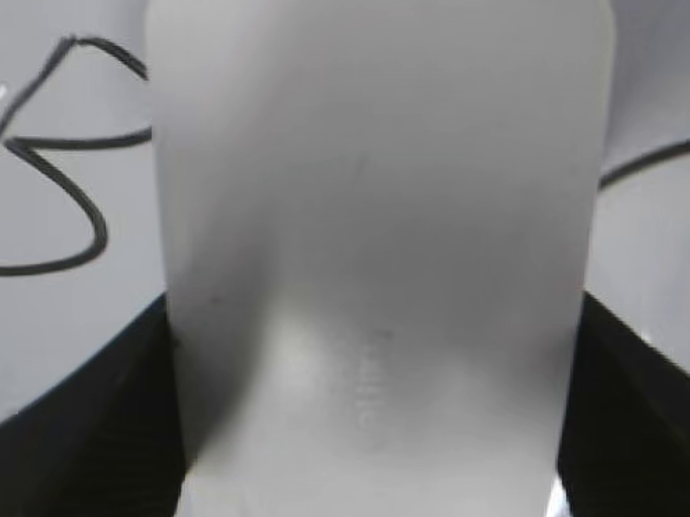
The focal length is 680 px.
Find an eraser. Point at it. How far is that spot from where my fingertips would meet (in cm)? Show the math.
Where the fingertips would meet: at (370, 331), depth ≈ 12.1 cm
Eraser: at (374, 157), depth ≈ 9.5 cm
Ahead = object depth − fingertip depth = 9.5 − 12.1 = -2.6 cm
Right of the fingertips ≈ 0.1 cm
Down from the fingertips ≈ -3.0 cm
Straight-line distance = √(ahead² + right² + down²) = √((-2.6)² + 0.1² + (-3.0)²) = 4.0 cm
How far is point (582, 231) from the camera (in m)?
0.099
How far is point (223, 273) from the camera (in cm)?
10.1
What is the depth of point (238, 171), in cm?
9.6
